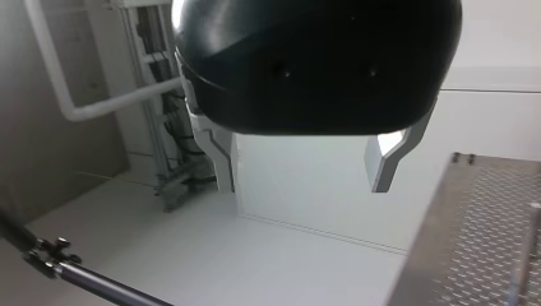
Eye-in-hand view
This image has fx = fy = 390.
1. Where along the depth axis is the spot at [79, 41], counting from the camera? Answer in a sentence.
The depth is 7.3 ft.
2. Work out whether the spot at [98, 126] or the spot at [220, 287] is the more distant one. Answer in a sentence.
The spot at [98, 126] is further away.
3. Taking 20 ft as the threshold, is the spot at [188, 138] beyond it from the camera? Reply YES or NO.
NO
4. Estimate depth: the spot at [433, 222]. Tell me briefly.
2.0 ft.
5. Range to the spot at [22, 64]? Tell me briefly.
Depth: 6.6 ft.
